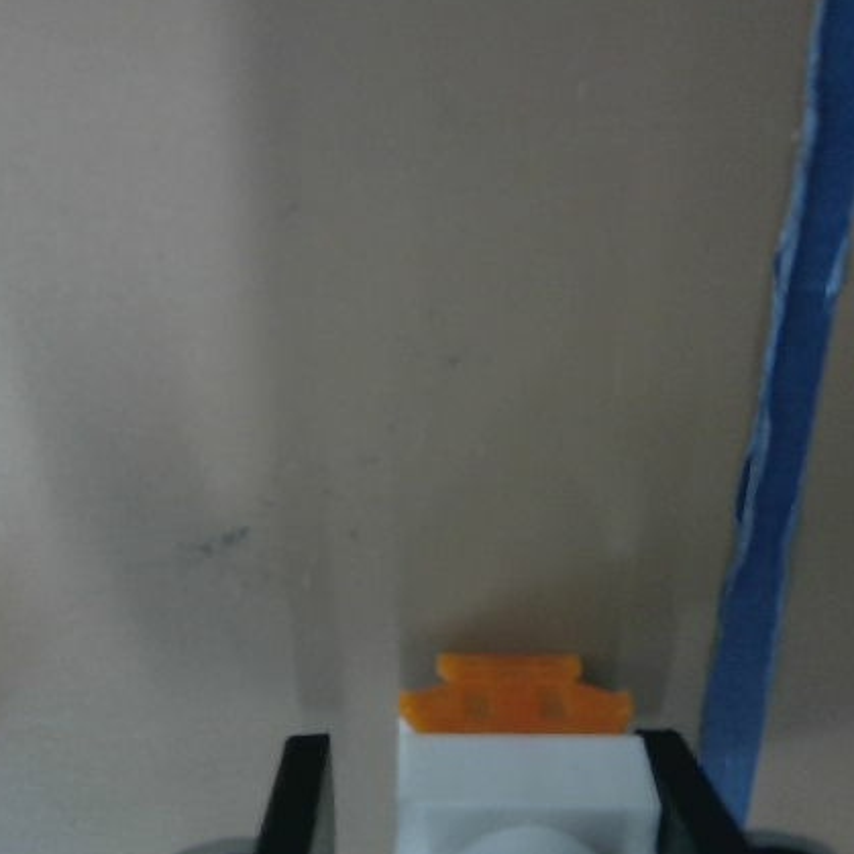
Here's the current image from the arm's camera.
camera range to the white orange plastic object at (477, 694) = 153 millimeters
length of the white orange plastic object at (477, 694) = 37 millimeters
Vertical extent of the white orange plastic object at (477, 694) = 16 millimeters
